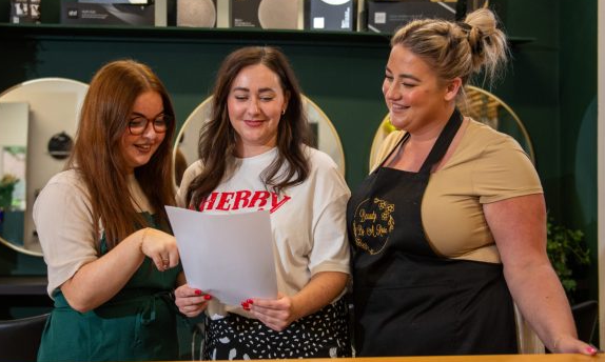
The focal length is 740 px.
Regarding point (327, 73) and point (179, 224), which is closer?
point (179, 224)

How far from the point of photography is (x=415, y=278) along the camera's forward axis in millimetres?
1863

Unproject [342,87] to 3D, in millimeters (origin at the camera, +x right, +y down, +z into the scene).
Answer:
(214, -504, 3977)

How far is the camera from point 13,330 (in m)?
2.40

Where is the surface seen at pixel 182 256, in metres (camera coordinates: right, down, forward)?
(-0.27, 0.17, 1.68)

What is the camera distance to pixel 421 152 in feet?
6.49

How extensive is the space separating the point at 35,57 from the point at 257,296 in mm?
2630

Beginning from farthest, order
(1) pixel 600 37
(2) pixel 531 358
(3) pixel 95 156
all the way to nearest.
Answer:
(1) pixel 600 37 > (3) pixel 95 156 > (2) pixel 531 358

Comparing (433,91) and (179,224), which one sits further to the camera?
(433,91)

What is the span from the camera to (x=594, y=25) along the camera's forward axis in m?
3.61

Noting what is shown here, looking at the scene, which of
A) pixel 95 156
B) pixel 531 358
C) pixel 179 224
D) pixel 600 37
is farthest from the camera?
pixel 600 37

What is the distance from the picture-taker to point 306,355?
1900mm

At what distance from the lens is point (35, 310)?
12.5 feet

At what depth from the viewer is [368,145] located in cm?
398

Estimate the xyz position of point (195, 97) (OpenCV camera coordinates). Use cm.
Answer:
(-57, -45, 392)

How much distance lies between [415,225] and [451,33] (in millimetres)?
527

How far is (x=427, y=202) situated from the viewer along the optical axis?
72.9 inches

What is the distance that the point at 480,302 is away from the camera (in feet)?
6.02

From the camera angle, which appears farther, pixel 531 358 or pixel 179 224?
pixel 179 224

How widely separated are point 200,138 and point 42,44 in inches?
79.5

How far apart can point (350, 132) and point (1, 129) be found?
1812 millimetres

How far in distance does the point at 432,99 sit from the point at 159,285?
2.87 feet

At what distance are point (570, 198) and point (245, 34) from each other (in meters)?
1.93
